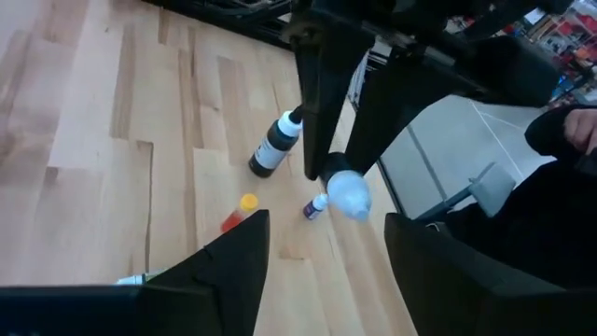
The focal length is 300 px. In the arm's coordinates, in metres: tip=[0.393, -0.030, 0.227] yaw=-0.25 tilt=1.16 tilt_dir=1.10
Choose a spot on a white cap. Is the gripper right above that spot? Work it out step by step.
White cap: at (347, 194)
Where the gripper would land: below the picture
Offset right in the picture: about 0.008 m
Offset up in the picture: about 0.014 m
Picture right, in the arm's axes = (cos(yaw), sin(yaw)) = (cos(-0.25), sin(-0.25)) = (0.969, -0.247)
Picture up, in the arm's axes = (-sin(yaw), cos(yaw)) = (0.247, 0.969)
Move = offset right * picture right + offset up * picture up = 0.008 * (0.969, -0.247) + 0.014 * (0.247, 0.969) = (0.011, 0.012) m
New position = tip + move = (0.393, -0.030) + (0.011, 0.012) = (0.404, -0.018) m
Distance to move = sqrt(0.011^2 + 0.012^2) = 0.016 m
Lined up (within 0.02 m)? 0.016 < 0.02, so yes
